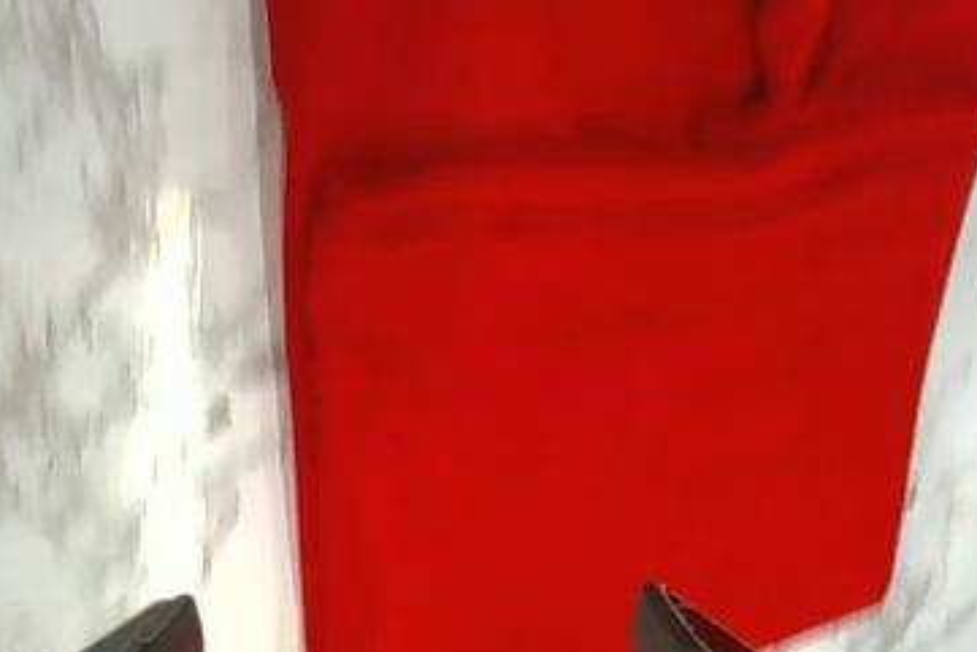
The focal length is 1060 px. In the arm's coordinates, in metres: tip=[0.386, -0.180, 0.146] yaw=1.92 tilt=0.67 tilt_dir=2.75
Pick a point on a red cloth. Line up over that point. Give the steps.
Red cloth: pixel (640, 96)
Going straight down, the gripper lands at: (157, 368)
Gap right in the image ≈ 0.135 m
Gap up in the image ≈ 0.059 m
Image right, in the arm's axes = (cos(yaw), sin(yaw)) = (cos(1.92), sin(1.92)) = (-0.342, 0.940)
Image up, in the arm's axes = (-sin(yaw), cos(yaw)) = (-0.940, -0.342)
Move = gap right × image right + gap up × image up = 0.135 × (-0.342, 0.940) + 0.059 × (-0.940, -0.342) = (-0.102, 0.107) m
Goal = tip + move = (0.386, -0.180) + (-0.102, 0.107) = (0.284, -0.073) m
Distance to move = √((-0.102)² + 0.107²) = 0.148 m
Lined up before moving (within 0.02 m)? 0.148 ≥ 0.02, so no
